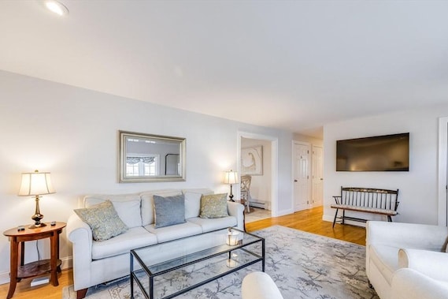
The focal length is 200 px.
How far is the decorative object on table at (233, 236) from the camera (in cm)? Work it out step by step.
Edges: (231, 228), (231, 245)
True span ≈ 20.1 cm
Apparent span = 245 - 228 = 17 px
Distance = focal length × true span / apparent span = 200 × 20.1 / 17 = 236.5 cm
